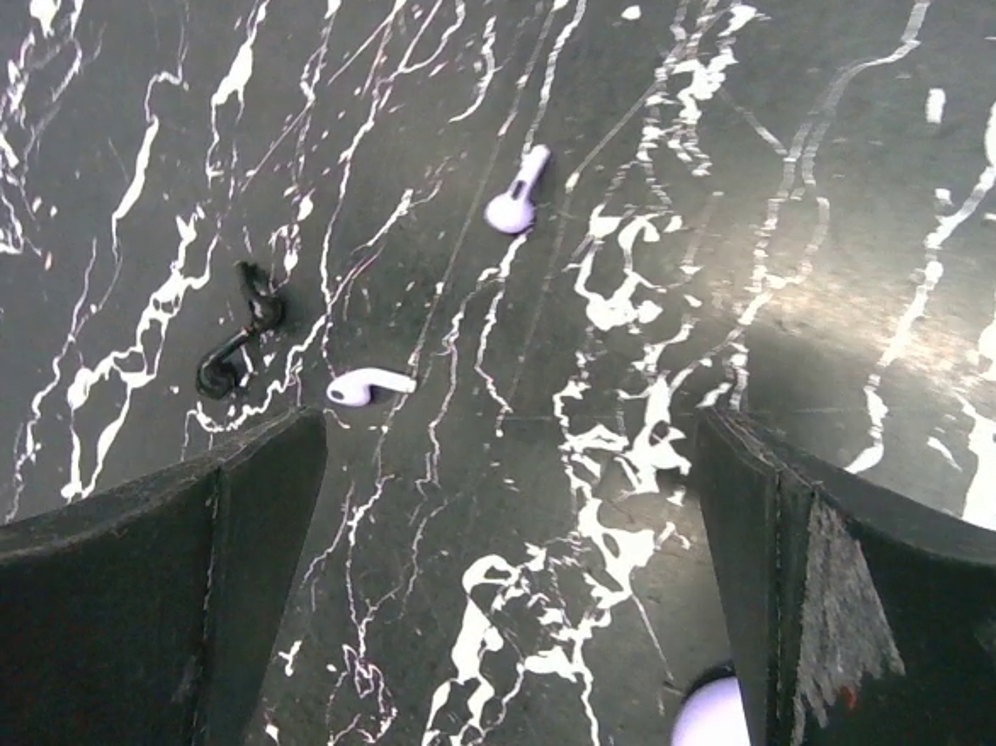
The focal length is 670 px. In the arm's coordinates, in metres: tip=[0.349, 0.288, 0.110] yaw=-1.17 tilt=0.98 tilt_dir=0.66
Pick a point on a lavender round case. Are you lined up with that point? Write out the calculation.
Lavender round case: at (714, 717)
Spot straight below the gripper: (606, 403)
Offset right in the image ≈ 0.037 m
Offset up in the image ≈ -0.097 m
Image right, in the arm's axes = (cos(yaw), sin(yaw)) = (cos(-1.17), sin(-1.17)) = (0.390, -0.921)
Image up, in the arm's axes = (-sin(yaw), cos(yaw)) = (0.921, 0.390)
Move = offset right × image right + offset up × image up = 0.037 × (0.390, -0.921) + (-0.097) × (0.921, 0.390) = (-0.075, -0.072) m
Target = tip + move = (0.349, 0.288) + (-0.075, -0.072) = (0.274, 0.216) m
Distance to move = √((-0.075)² + (-0.072)²) = 0.104 m
Lined up (within 0.02 m)? 0.104 ≥ 0.02, so no
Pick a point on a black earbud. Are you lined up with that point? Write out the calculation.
Black earbud: at (240, 340)
Spot straight below the gripper: (606, 403)
Offset right in the image ≈ -0.155 m
Offset up in the image ≈ 0.024 m
Image right, in the arm's axes = (cos(yaw), sin(yaw)) = (cos(-1.17), sin(-1.17)) = (0.390, -0.921)
Image up, in the arm's axes = (-sin(yaw), cos(yaw)) = (0.921, 0.390)
Move = offset right × image right + offset up × image up = -0.155 × (0.390, -0.921) + 0.024 × (0.921, 0.390) = (-0.038, 0.152) m
Target = tip + move = (0.349, 0.288) + (-0.038, 0.152) = (0.311, 0.440) m
Distance to move = √((-0.038)² + 0.152²) = 0.157 m
Lined up (within 0.02 m)? 0.157 ≥ 0.02, so no
